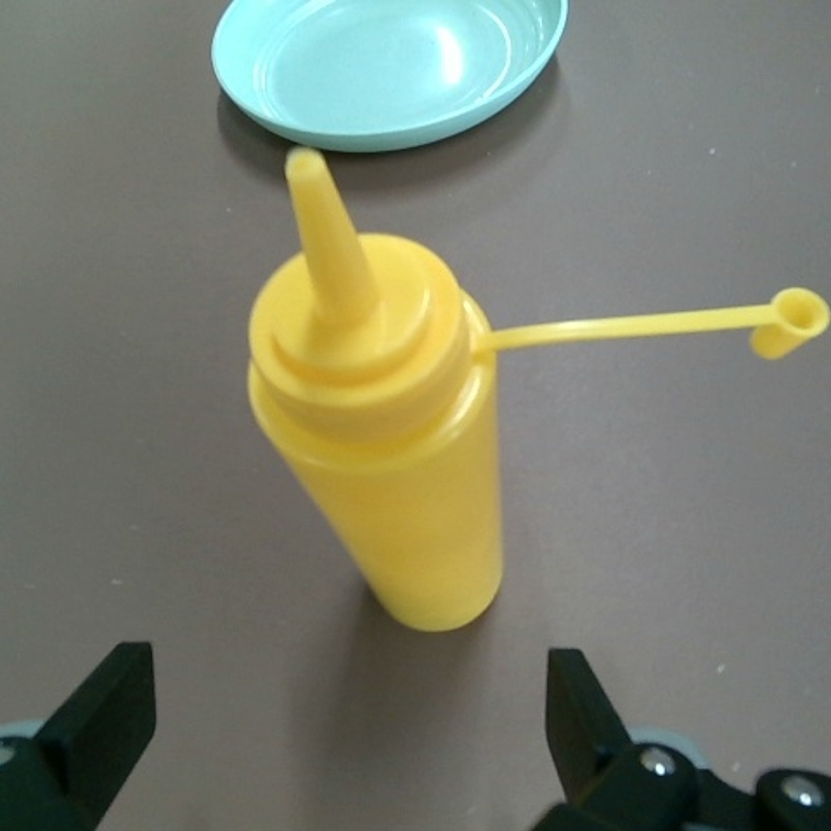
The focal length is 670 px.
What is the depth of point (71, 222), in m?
0.36
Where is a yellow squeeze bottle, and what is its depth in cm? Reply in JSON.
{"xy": [371, 380], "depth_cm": 10.7}
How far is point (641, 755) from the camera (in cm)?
10.5
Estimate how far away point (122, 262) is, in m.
0.34
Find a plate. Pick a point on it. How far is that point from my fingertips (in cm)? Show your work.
Where the fingertips would meet: at (356, 662), depth ≈ 16.4 cm
Plate: at (359, 77), depth ≈ 37.9 cm
Ahead = object depth - fingertip depth = 37.9 - 16.4 = 21.5 cm
Right of the fingertips ≈ -1.3 cm
Down from the fingertips ≈ -25.4 cm
Distance = √(ahead² + right² + down²) = √(21.5² + (-1.3)² + (-25.4)²) = 33.3 cm
